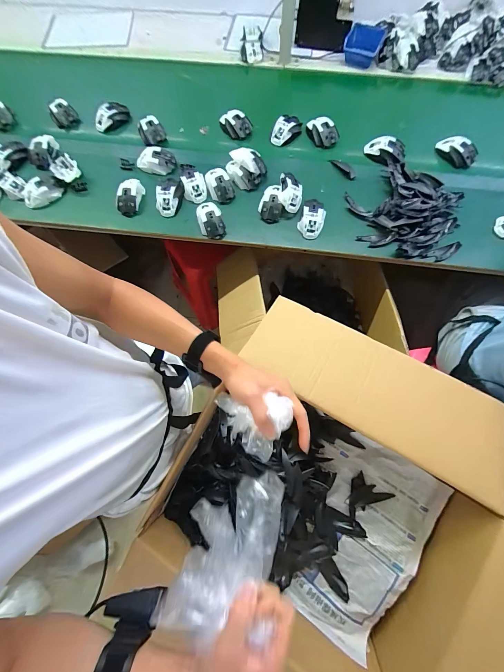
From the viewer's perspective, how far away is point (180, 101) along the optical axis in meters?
1.005

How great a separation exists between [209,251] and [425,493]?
0.922 meters

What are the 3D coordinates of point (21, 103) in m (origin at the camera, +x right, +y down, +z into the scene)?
(-0.734, -0.742, 0.860)

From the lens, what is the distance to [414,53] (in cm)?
93.9

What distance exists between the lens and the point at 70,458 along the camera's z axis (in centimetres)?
26.7

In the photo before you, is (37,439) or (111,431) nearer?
(37,439)

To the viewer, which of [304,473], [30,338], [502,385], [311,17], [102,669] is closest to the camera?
[30,338]

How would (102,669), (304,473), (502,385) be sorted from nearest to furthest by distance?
(102,669)
(304,473)
(502,385)

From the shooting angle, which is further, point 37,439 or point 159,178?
point 159,178

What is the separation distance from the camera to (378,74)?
3.127 ft

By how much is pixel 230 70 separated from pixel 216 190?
1.892ft

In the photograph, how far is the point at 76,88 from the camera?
0.883 metres

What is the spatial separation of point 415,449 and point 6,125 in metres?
1.434

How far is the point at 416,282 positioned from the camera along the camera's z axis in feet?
4.559

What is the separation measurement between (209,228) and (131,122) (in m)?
0.482

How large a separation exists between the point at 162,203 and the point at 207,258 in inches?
10.99

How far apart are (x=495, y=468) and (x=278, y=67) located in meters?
1.333

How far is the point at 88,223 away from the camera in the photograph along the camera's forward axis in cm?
77.5

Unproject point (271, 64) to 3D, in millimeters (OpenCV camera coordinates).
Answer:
(71, -976, 971)

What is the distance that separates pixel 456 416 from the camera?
1.543 ft

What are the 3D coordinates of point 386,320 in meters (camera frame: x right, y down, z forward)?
(0.393, -0.044, 0.791)

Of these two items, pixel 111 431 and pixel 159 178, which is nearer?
pixel 111 431

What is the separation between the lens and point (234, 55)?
3.132ft
